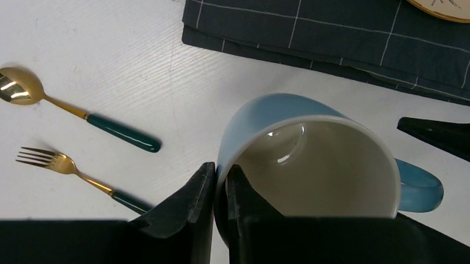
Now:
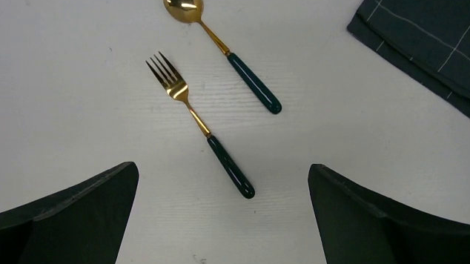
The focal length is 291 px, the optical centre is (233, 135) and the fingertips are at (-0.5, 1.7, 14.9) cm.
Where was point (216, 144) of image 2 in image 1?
[122, 197]
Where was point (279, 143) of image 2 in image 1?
[175, 173]
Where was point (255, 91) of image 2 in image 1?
[129, 141]
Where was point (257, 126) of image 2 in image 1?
[149, 165]
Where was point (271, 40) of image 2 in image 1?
[119, 84]
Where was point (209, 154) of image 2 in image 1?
[121, 207]
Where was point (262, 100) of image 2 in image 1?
[140, 146]
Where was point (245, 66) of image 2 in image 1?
[108, 121]
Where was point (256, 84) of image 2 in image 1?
[127, 135]
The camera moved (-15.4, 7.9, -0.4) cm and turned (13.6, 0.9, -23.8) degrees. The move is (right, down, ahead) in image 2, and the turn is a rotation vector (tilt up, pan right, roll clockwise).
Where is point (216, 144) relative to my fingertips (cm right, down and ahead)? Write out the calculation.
Same point in image 1: (122, 197)
Lens distortion: small
With the camera's turn undone = (122, 197) rotated by (-13.6, -0.9, 23.8) degrees = (78, 216)
Disparity in x = 78 - 216 = -138 px
Pixels from centre = 78 - 233 = -155 px
Depth = (focal length * move right - pixels from centre * move ahead) / disparity = (291 * (-15.4) - (-155) * (-0.4)) / (-138) = (-4481.4 - 62) / (-138) = -4543.4 / (-138) = 32.9 cm
Right of the camera = (x - centre x) * depth / focal length = (216 - 233) * 32.9 / 291 = -1.9 cm
Down from the camera = (y - centre y) * depth / focal length = (144 - 135) * 32.9 / 291 = 1.0 cm
Offset = (right, down, depth) - fingertips = (-1.9, 1.0, 32.9) - (-0.5, 1.7, 14.9) = (-1.4, -0.7, 18.0) cm
If I closed now, would that point be between the fingertips? no
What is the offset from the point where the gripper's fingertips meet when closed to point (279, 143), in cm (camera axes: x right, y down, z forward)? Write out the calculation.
Same point in image 1: (175, 173)
Lens distortion: small
With the camera's turn undone = (175, 173) rotated by (-13.6, -0.9, 23.8) degrees = (142, 215)
Disparity in x = 142 - 279 = -137 px
Pixels from centre = 142 - 233 = -91 px
Depth = (focal length * move right - pixels from centre * move ahead) / disparity = (291 * (-15.4) - (-91) * (-0.4)) / (-137) = (-4481.4 - 36.4) / (-137) = -4517.8 / (-137) = 33.0 cm
Right of the camera = (x - centre x) * depth / focal length = (279 - 233) * 33.0 / 291 = 5.2 cm
Down from the camera = (y - centre y) * depth / focal length = (143 - 135) * 33.0 / 291 = 0.9 cm
Offset = (right, down, depth) - fingertips = (5.2, 0.9, 33.0) - (-0.5, 1.7, 14.9) = (5.7, -0.8, 18.1) cm
If I closed now, would that point be between the fingertips? no
